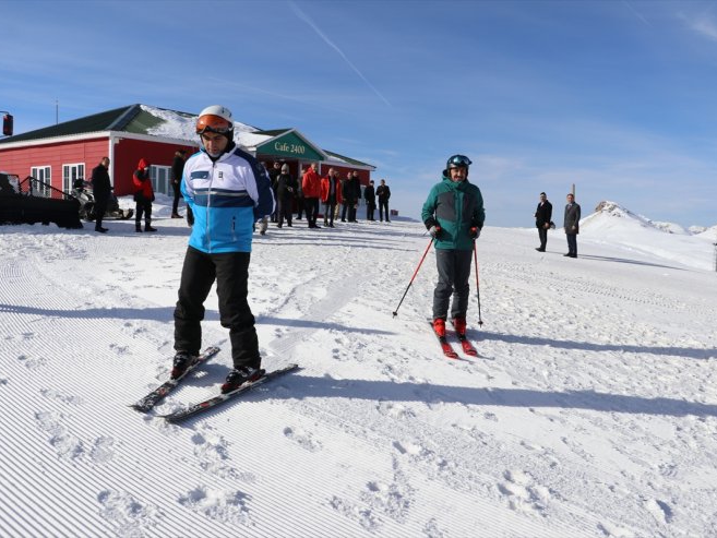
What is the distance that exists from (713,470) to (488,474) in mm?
1786

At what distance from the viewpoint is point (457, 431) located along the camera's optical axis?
3.62 m

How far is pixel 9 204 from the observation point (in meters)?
11.7

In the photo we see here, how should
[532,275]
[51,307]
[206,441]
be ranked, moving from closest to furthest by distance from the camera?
[206,441] → [51,307] → [532,275]

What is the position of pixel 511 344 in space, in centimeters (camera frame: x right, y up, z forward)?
(170, -84, 585)

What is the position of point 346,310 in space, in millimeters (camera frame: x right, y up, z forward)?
(-146, -505, 6402)

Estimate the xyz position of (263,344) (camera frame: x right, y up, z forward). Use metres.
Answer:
(-0.88, -0.70, 4.88)

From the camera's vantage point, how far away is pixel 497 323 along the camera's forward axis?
665 centimetres

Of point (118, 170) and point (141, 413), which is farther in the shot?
point (118, 170)

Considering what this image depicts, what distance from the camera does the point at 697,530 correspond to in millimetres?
2906

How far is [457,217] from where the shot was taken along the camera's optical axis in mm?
5526

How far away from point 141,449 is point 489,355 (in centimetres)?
354

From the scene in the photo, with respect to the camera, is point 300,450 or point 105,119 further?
point 105,119

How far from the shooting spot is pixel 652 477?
135 inches

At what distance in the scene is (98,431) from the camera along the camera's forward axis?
304 centimetres

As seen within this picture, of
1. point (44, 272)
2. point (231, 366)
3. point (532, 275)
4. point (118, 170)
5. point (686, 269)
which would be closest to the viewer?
point (231, 366)

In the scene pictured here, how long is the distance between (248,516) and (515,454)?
6.00ft

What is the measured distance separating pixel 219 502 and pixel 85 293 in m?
4.30

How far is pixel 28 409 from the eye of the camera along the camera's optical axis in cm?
319

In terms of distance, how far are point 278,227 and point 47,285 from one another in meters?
9.39

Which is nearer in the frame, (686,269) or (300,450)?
(300,450)

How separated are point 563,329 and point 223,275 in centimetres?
480

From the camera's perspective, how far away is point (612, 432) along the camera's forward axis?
401cm
